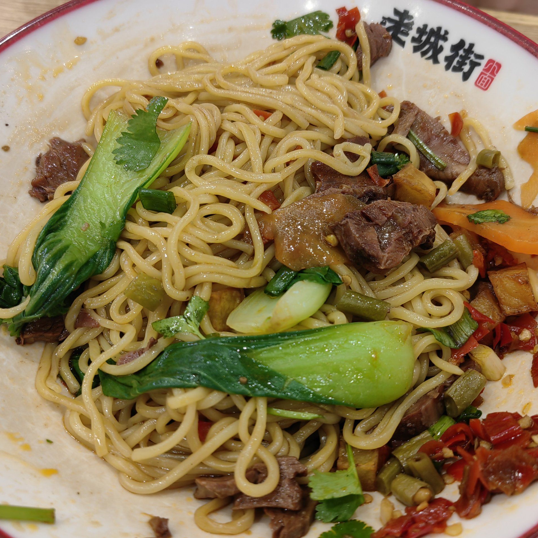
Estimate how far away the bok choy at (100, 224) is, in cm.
20.2
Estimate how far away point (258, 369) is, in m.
0.16
